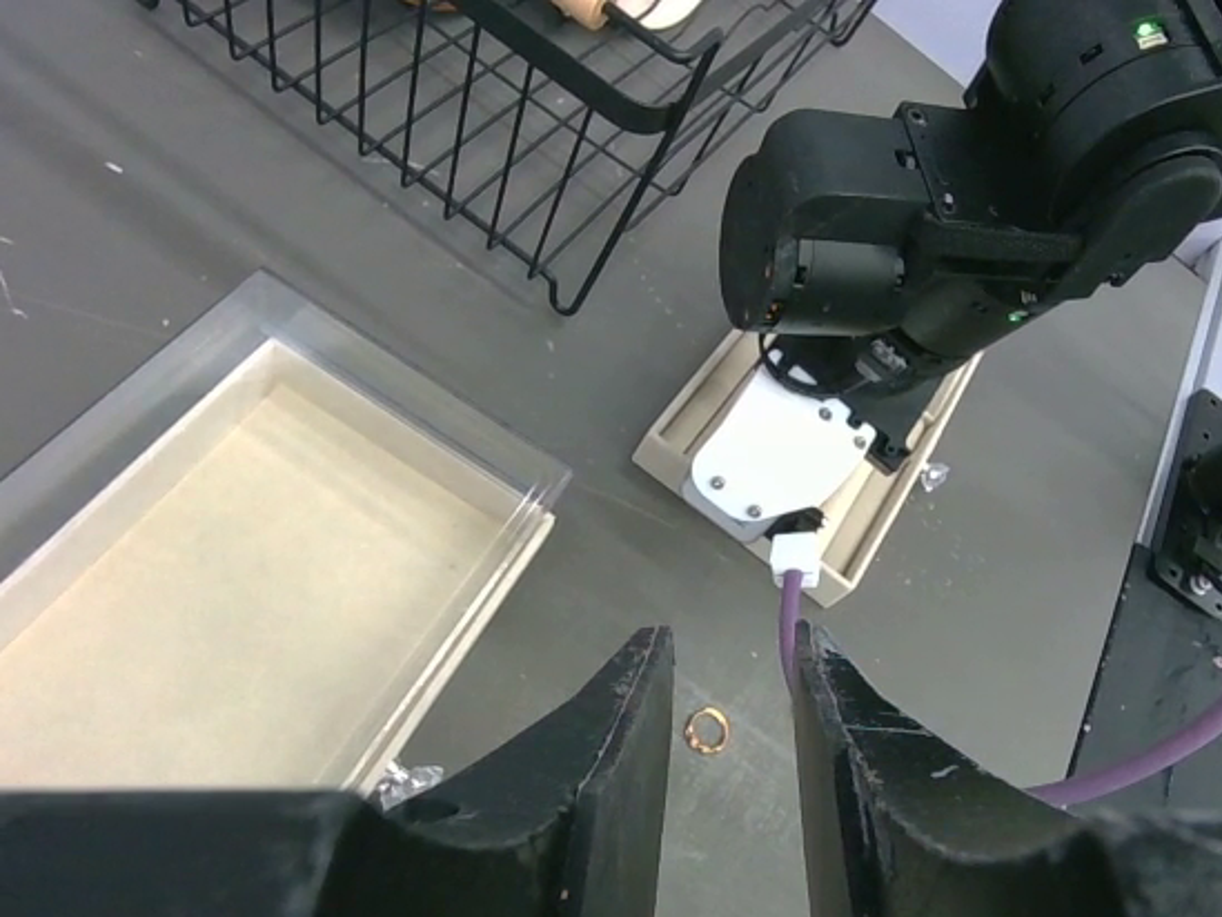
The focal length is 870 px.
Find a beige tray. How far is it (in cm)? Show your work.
Position in the image: (254, 613)
Opposite edges: (79, 513), (406, 737)
Size in the image = √((406 - 79)² + (737 - 513)²) = 396 px
Physical size ≈ 13.3 cm
Depth = focal length × physical size / size in the image = 870 × 13.3 / 396 = 29.2 cm
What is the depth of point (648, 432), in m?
0.446
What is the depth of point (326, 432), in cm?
35.6
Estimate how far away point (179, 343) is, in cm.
29.4
